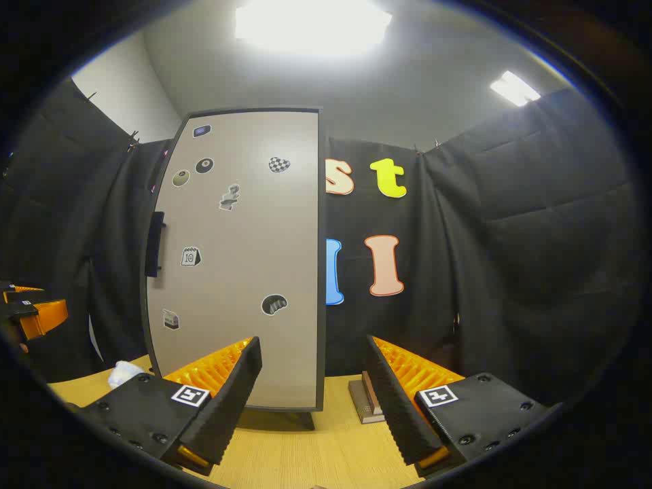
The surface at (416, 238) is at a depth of 93.3 cm.
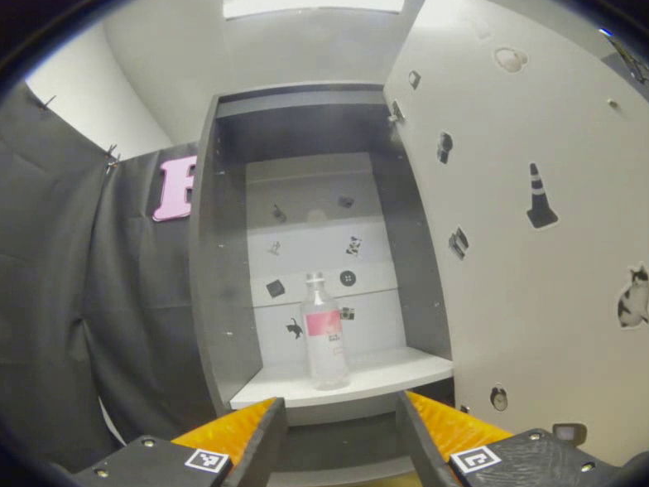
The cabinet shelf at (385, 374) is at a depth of 39.7 cm.
